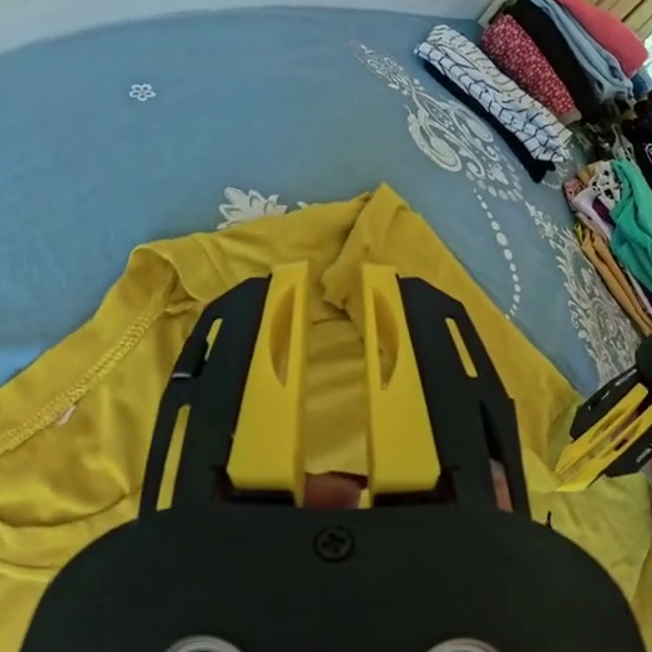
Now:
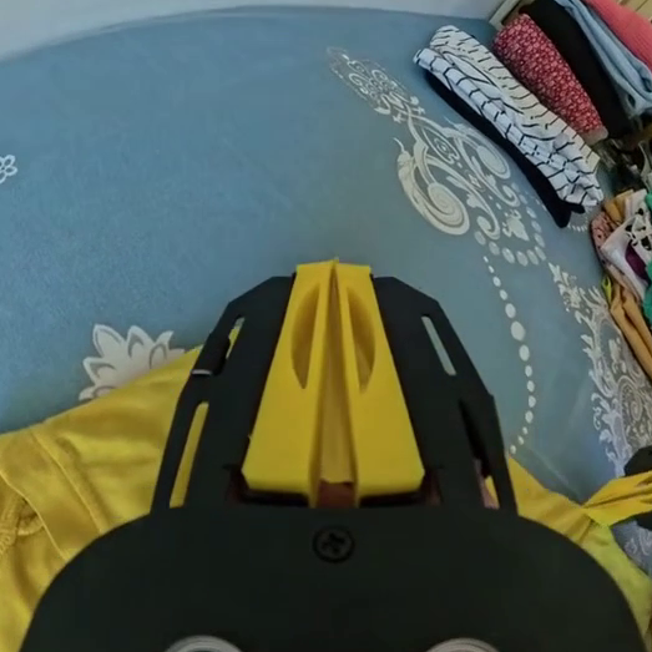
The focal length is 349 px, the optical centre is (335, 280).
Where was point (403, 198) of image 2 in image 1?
[412, 144]
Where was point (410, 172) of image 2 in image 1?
[417, 128]
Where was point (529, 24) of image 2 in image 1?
[511, 23]
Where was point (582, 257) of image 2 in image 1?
[556, 205]
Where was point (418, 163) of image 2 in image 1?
[422, 123]
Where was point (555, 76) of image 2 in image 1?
[534, 68]
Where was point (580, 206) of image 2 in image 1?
[550, 163]
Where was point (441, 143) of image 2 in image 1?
[438, 112]
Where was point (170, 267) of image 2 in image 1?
[271, 161]
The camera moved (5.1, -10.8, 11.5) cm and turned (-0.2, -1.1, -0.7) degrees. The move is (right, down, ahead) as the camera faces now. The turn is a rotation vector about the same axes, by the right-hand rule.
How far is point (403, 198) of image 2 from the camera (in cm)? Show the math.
In image 1: (412, 144)
Lens distortion: too large to triangulate
Estimated depth ~ 33.6 cm
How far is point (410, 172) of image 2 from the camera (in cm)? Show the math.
In image 1: (417, 128)
Lens distortion: too large to triangulate
Estimated depth ~ 36.1 cm
